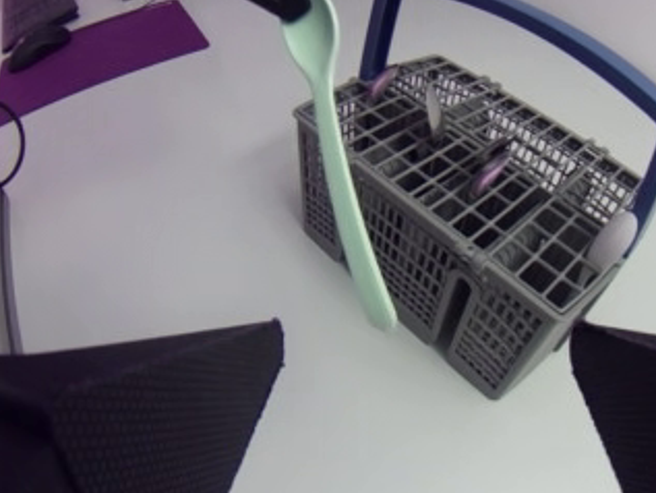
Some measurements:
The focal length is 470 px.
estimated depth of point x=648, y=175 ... 187 mm
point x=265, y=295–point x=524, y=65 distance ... 505 mm
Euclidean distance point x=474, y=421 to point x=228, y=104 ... 422 mm
